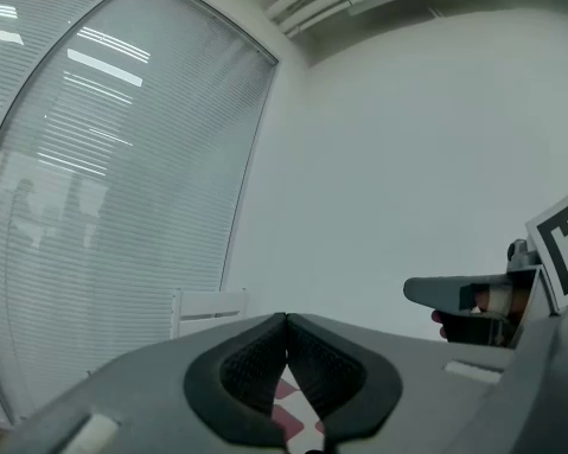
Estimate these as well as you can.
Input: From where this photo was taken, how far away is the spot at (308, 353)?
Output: 82 mm
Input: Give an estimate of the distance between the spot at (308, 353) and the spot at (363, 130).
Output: 968 mm
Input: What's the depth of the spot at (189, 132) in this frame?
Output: 678 mm
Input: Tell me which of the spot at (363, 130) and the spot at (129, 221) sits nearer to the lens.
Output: the spot at (129, 221)
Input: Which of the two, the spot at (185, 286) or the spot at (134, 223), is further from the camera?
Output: the spot at (185, 286)
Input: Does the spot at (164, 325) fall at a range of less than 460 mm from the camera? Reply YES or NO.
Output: NO
